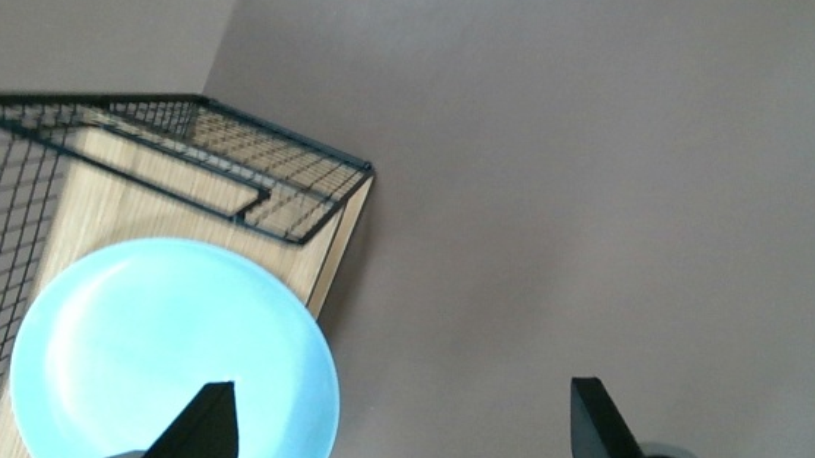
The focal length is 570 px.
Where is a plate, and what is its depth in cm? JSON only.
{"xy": [149, 319], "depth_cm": 32.1}
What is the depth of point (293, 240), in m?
0.260
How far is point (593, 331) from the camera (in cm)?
50.0
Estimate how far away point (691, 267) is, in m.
0.490
